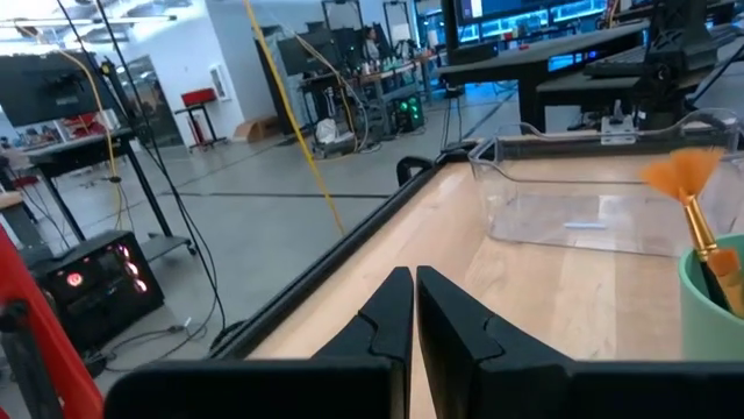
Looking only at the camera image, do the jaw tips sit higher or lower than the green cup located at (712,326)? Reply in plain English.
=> The jaw tips are higher in the camera image.
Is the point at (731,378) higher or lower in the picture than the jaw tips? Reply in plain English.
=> In the picture, the point at (731,378) appears lower than the jaw tips.
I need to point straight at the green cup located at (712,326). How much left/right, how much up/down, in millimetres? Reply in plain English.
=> Translate 121 mm to the right and 36 mm down.
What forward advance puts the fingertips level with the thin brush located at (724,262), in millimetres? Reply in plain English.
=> 57 mm or so.
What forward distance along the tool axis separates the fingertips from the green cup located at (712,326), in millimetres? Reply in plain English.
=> 26 mm or so.
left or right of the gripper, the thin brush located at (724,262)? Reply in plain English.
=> Right, that's it.
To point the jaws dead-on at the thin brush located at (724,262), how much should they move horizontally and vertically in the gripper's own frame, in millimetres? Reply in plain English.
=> To line the gripper up with the thin brush located at (724,262) in its own frame, it should move 150 mm to the right and 24 mm down.
